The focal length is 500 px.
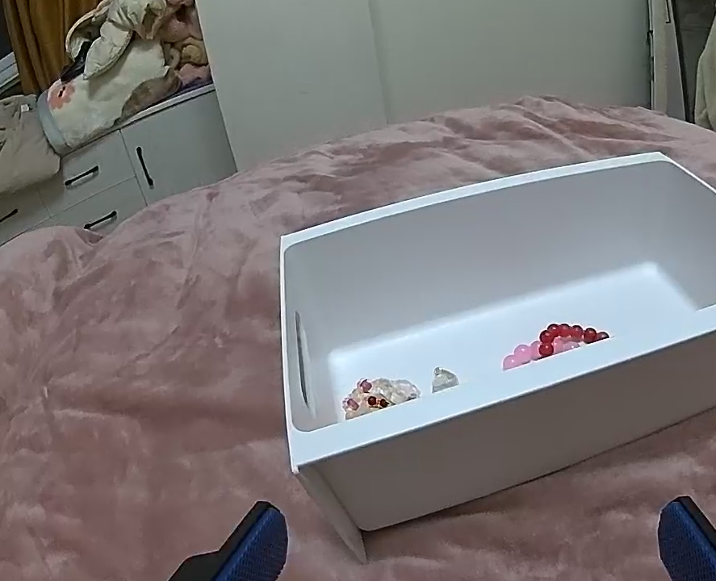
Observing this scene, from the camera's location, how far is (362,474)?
0.209 m

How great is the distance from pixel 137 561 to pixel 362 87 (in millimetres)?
1104

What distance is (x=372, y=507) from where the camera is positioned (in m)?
0.229

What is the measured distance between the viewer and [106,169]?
55.71 inches

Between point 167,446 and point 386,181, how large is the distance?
1.116 feet

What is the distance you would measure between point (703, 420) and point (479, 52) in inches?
46.64

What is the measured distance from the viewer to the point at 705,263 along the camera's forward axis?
0.292 meters

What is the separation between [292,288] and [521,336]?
6.37 inches

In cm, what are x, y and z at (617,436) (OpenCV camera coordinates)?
(13.9, 7.7, 23.3)

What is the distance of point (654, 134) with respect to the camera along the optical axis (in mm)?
537

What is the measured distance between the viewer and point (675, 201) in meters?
0.312

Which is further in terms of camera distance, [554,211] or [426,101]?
[426,101]

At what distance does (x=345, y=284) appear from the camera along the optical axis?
0.341 meters

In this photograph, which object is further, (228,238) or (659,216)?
(228,238)

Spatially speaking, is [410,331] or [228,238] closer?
[410,331]

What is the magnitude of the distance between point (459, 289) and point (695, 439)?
192 mm

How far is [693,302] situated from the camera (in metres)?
0.315

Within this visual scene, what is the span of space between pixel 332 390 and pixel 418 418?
16.2 centimetres

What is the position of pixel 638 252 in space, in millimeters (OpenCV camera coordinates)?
(223, -37, 354)

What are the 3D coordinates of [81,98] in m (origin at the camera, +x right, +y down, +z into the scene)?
(-0.862, -0.599, 1.259)

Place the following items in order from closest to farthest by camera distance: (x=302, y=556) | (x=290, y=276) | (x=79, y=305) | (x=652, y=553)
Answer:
(x=652, y=553) < (x=302, y=556) < (x=290, y=276) < (x=79, y=305)

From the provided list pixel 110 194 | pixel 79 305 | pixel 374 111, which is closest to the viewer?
pixel 79 305

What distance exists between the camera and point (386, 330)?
1.195ft
